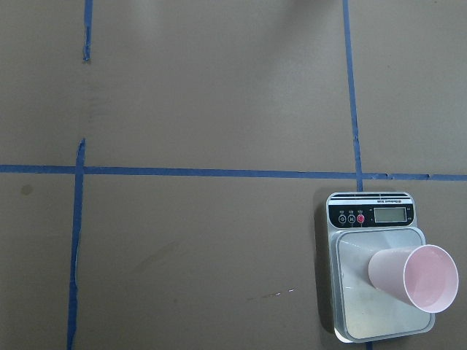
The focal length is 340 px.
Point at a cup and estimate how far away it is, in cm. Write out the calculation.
Pixel: (419, 275)
Edge pixels: (402, 301), (428, 245)
Span in pixels = √((428 − 402)² + (301 − 245)²) = 62 px
True span ≈ 7.3 cm
Distance = focal length × true span ÷ span in pixels = 340 × 7.3 ÷ 62 = 40.0 cm
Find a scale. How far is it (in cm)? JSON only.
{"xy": [368, 222], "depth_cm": 49.4}
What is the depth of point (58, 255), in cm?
41.3
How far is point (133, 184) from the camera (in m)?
0.446
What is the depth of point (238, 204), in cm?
47.4
